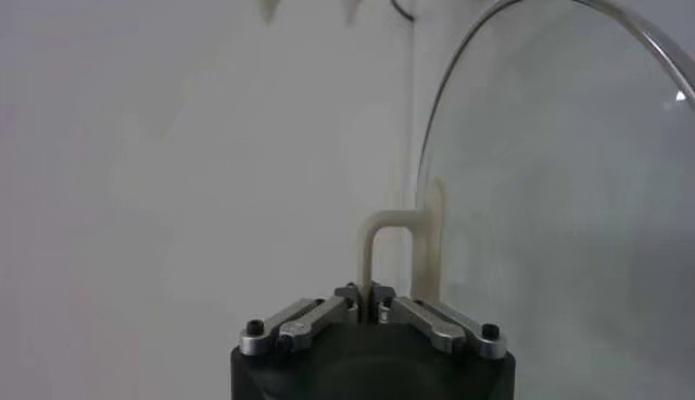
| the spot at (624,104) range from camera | 0.18 metres |
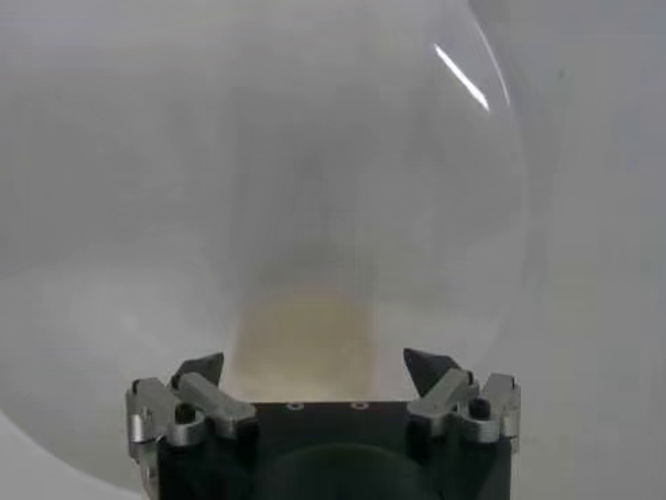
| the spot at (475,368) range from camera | 0.30 metres |
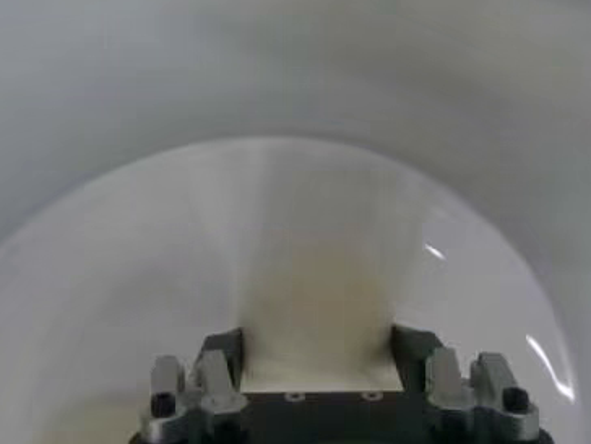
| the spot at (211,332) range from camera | 0.24 metres |
